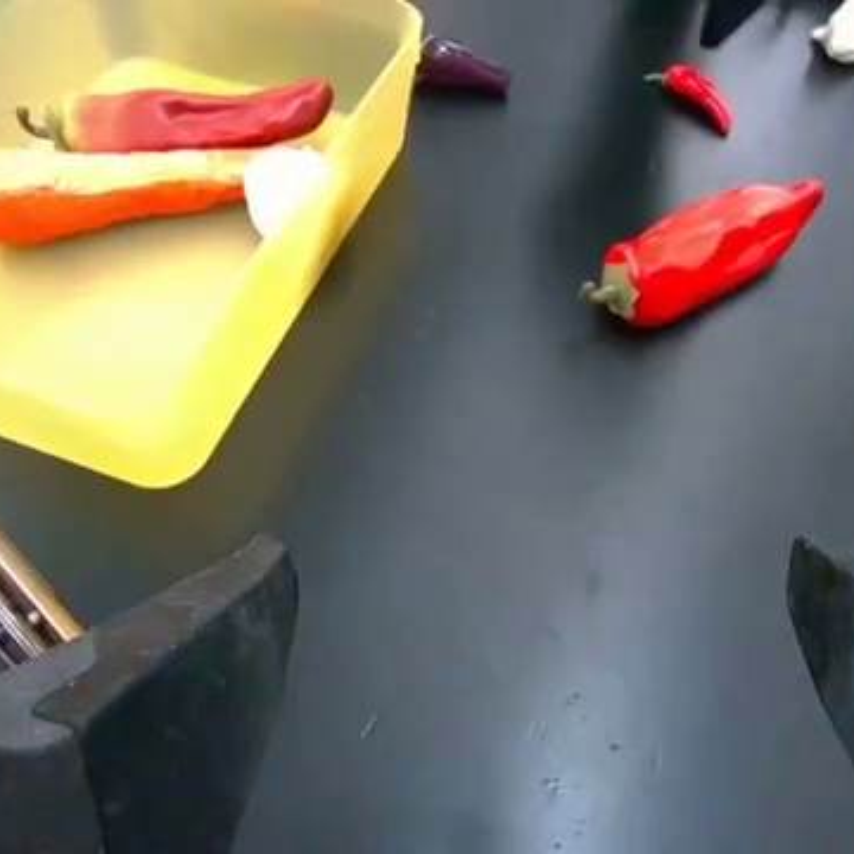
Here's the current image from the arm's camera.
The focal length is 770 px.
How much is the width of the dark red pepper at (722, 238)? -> About 45 mm.
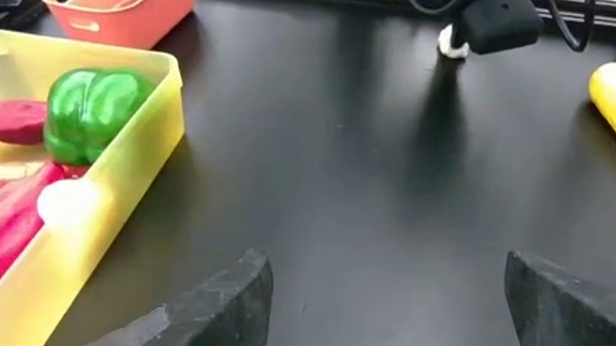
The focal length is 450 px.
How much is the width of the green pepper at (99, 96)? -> About 76 mm.
